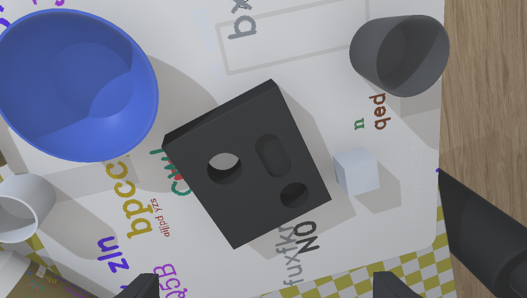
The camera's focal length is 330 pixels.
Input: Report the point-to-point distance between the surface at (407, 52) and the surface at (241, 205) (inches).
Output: 7.5 inches
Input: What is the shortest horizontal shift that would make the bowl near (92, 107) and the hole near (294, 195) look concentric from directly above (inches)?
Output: 7.2 inches
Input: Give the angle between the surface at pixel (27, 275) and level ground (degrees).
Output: 88°
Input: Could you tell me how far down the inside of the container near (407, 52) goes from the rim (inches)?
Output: 1.9 inches
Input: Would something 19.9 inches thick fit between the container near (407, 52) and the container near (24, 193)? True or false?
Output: False
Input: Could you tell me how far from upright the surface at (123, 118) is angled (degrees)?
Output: 47°
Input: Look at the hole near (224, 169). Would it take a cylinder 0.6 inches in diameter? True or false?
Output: True
